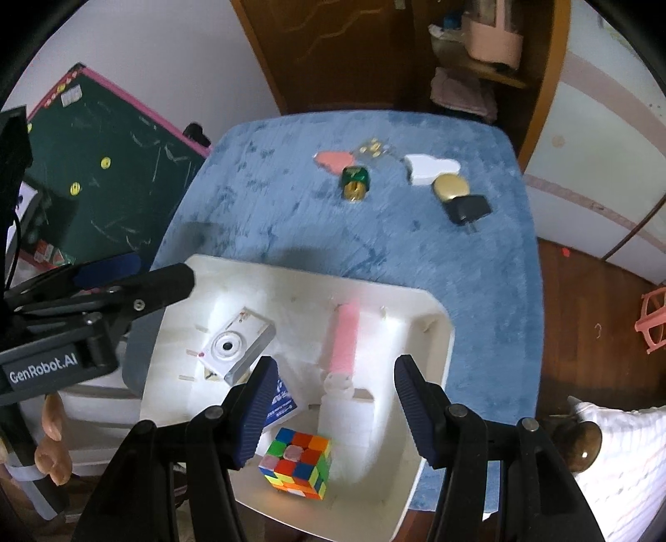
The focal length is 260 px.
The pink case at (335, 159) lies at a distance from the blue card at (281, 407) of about 36.4 cm.
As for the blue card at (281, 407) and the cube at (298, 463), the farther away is the blue card.
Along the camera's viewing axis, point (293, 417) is 27.4 cm out.
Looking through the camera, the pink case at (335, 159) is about 37.6 cm away.
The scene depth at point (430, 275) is 29.7 cm.
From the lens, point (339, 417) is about 23.6 cm away.
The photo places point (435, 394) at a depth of 8.7 cm.
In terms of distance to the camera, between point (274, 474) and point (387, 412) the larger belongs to point (387, 412).
